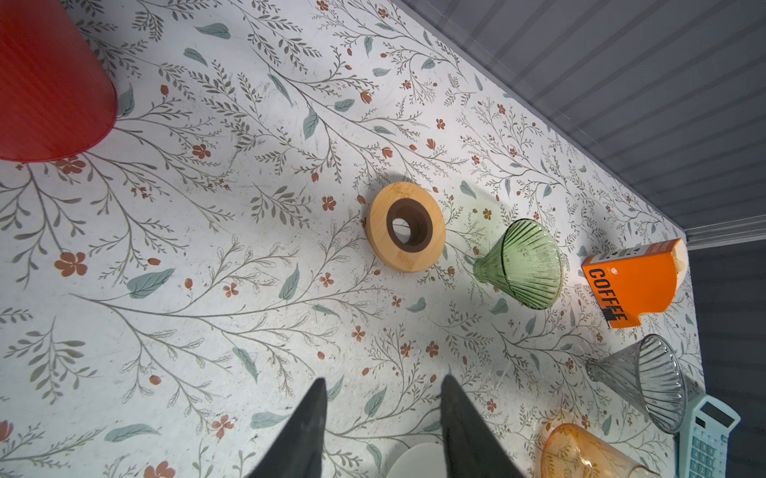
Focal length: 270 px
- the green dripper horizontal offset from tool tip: Right by 0.177 m.
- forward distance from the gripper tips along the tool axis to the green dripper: 0.227 m.
